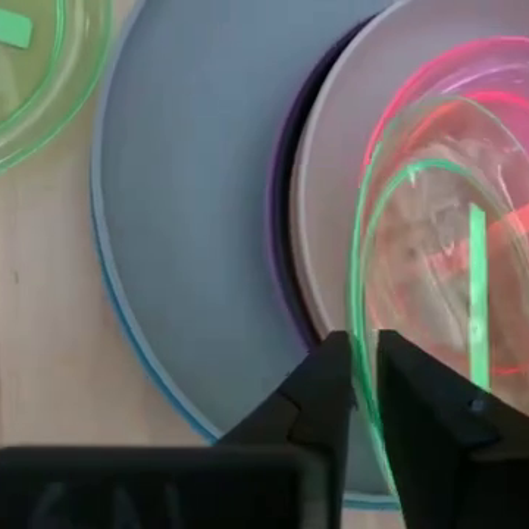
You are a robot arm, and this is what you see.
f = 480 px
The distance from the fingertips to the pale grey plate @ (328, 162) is 3 in.
